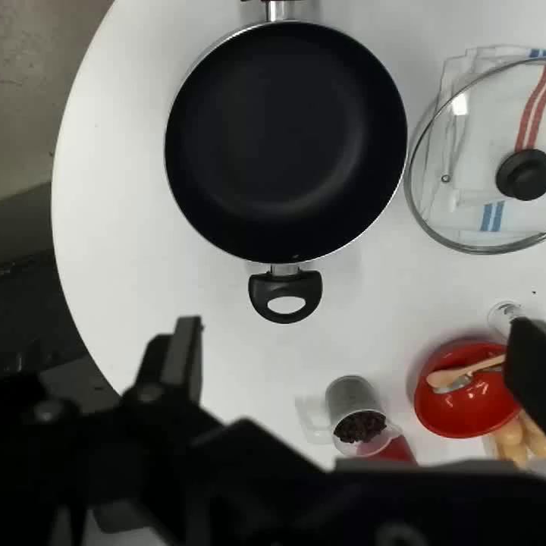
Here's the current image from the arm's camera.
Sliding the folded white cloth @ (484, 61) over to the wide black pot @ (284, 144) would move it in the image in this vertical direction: down.
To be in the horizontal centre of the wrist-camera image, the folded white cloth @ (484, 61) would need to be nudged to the left.
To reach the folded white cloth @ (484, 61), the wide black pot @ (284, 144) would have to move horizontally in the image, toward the right.
